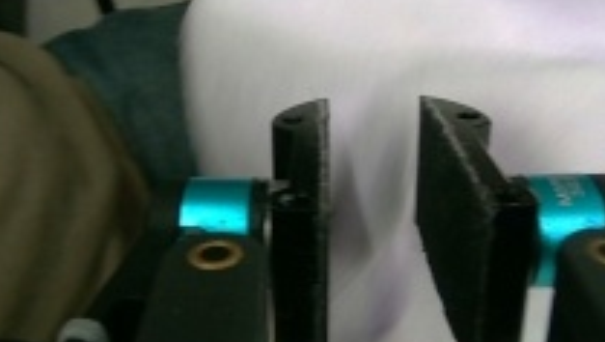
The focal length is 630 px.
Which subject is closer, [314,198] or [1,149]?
[314,198]

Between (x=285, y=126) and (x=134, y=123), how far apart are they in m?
0.292

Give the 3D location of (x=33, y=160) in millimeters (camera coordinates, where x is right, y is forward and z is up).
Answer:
(-122, 285, 5)

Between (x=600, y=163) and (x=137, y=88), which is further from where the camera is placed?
(x=137, y=88)

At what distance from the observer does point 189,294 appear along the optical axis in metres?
0.063

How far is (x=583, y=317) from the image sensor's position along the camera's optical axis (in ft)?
0.209

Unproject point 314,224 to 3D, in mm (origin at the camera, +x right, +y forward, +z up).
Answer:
(1, 81, -7)

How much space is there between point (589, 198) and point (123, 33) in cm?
37.0

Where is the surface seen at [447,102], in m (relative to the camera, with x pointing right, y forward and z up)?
(0.027, 0.116, 0.013)

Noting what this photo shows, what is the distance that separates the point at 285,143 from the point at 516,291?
4.0 cm

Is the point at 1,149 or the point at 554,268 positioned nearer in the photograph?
the point at 554,268

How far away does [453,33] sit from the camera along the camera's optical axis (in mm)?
251

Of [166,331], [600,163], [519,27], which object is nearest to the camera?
[166,331]

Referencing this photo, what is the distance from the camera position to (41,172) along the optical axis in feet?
0.938

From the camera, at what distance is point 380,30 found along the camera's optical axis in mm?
247

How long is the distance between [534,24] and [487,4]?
21 millimetres

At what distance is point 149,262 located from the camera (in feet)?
0.247

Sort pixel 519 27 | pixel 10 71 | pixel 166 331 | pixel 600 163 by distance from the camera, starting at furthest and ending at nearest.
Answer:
pixel 10 71
pixel 519 27
pixel 600 163
pixel 166 331

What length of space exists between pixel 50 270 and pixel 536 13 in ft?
0.768

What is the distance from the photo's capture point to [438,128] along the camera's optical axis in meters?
0.102

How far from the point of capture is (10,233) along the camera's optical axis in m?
0.263

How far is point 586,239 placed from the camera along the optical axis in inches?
2.82
